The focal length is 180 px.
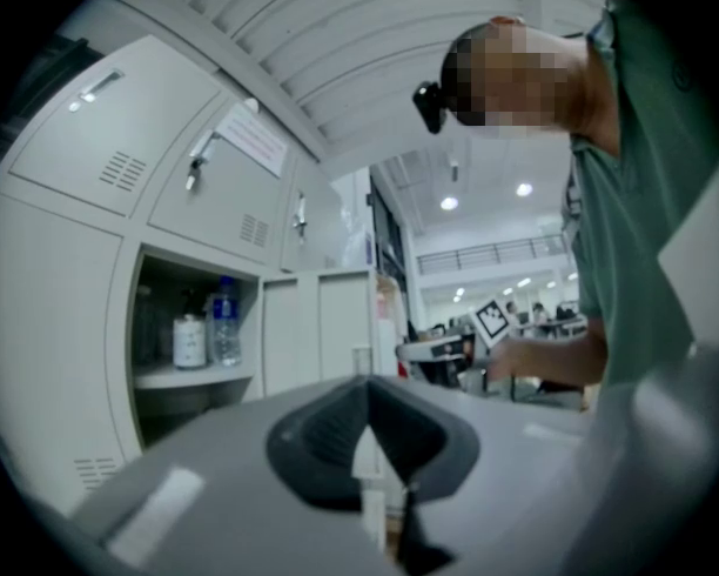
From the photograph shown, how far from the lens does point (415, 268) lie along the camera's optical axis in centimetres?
557.4

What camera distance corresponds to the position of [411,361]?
28.7cm

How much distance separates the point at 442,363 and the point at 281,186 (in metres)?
0.582

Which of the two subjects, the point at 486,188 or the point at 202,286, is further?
the point at 486,188

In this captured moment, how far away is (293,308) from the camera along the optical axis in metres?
0.355

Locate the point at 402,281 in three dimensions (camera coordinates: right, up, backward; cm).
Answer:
(121.4, 18.4, -491.6)

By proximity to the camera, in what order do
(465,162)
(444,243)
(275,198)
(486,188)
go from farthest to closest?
(444,243) → (486,188) → (465,162) → (275,198)

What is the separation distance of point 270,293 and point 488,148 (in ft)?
18.175

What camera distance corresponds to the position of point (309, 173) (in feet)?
1.843

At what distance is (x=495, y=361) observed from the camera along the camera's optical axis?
0.714 feet

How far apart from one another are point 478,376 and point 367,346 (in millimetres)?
192

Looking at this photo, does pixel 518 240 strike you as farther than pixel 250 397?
Yes

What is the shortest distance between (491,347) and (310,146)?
1.731 metres

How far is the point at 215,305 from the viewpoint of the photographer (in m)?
0.372

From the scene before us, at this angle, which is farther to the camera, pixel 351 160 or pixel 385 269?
pixel 385 269

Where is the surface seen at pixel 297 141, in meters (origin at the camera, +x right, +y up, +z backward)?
(-0.516, 1.205, -1.179)

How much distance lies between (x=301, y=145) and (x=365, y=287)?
1.577 m

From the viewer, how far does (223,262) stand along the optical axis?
29.2cm

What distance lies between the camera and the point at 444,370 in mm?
274

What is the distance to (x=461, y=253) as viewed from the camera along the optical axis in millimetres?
5509

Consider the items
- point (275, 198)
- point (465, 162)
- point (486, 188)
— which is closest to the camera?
point (275, 198)

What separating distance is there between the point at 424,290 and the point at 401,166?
4029 millimetres

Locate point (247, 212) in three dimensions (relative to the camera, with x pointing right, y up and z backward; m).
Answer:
(-0.253, 0.170, -0.345)
